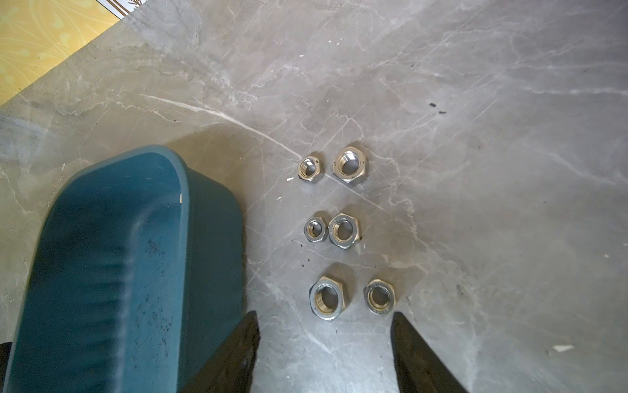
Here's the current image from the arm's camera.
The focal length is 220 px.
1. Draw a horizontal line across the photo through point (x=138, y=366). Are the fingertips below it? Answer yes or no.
No.
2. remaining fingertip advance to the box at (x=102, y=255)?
About 0.098 m.
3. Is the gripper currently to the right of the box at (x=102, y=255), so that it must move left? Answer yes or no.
Yes.
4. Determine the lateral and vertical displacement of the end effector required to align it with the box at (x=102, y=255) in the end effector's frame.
Left: 0.206 m and down: 0.050 m.
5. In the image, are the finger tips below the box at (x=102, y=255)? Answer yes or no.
Yes.
